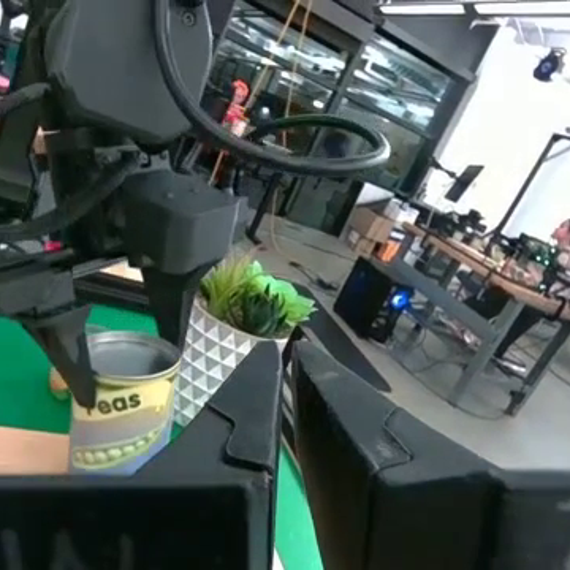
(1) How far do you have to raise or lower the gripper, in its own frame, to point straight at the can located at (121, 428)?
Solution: 13.3 cm down.
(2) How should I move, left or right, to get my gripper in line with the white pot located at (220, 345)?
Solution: Left.
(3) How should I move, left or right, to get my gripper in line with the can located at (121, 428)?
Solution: Left.
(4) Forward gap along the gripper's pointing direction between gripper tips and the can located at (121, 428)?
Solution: 15.9 cm.
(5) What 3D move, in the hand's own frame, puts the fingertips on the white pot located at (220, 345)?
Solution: 3.7 cm left, then 17.8 cm down, then 34.8 cm forward.
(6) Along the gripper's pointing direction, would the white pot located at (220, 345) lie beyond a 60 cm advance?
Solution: No.
